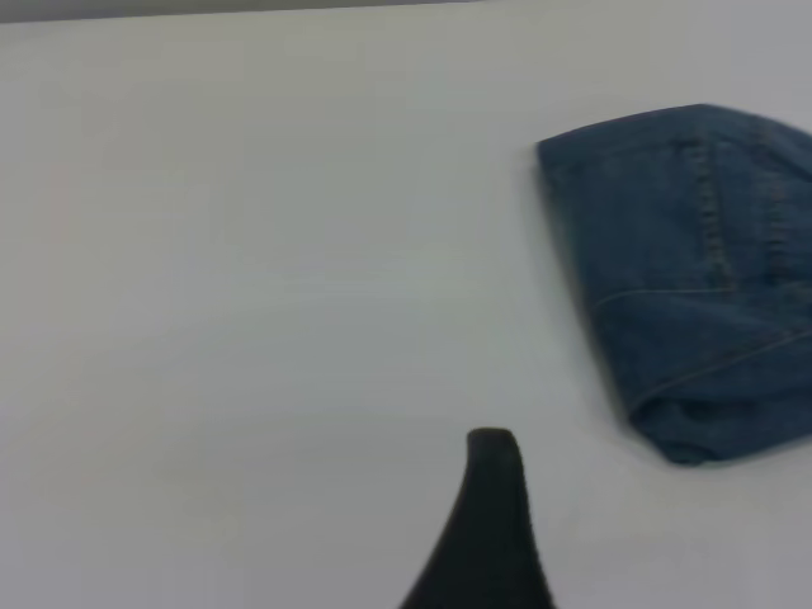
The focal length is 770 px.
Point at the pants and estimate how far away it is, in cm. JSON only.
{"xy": [698, 268], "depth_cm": 53.3}
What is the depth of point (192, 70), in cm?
66.5
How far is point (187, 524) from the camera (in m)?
0.468
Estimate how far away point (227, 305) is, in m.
0.553
